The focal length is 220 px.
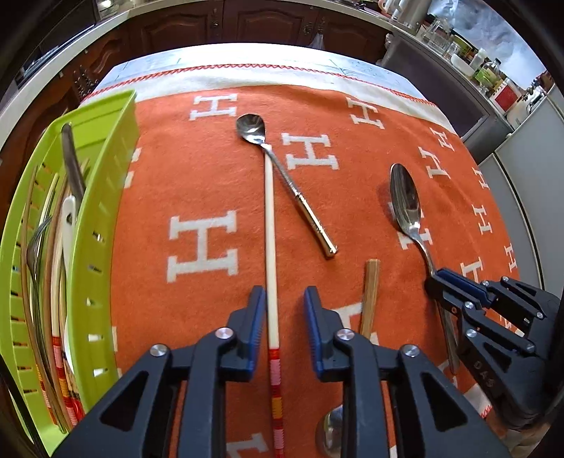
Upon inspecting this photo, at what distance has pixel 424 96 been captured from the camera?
22.37 inches

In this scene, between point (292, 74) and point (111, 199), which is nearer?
point (111, 199)

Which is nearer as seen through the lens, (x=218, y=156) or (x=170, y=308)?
(x=170, y=308)

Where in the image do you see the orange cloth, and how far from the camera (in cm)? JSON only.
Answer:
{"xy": [211, 169], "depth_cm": 15.6}

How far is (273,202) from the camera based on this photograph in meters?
0.153

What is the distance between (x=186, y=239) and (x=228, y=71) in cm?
23.3

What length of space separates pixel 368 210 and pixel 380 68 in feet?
1.453

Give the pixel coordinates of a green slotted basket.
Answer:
[94, 211]

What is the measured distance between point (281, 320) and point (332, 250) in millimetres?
57

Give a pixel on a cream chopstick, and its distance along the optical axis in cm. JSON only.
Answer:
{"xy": [269, 229], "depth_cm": 14.5}

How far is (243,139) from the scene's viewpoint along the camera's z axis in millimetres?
172

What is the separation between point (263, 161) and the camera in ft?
0.546

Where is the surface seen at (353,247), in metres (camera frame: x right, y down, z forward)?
(0.053, 0.006, 0.152)

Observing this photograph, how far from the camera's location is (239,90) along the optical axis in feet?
0.655

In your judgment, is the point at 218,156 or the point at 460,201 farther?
the point at 460,201

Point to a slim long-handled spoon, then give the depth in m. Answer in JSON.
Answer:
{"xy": [285, 175], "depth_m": 0.160}

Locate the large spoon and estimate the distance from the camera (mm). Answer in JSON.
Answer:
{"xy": [405, 197], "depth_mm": 166}

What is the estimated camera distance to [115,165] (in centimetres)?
11.9

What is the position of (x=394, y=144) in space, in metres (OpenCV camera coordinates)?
(0.133, -0.110, 0.211)

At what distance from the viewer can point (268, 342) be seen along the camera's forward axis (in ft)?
0.391

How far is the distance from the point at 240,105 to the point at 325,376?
9.11 inches

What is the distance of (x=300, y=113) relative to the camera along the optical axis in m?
0.198
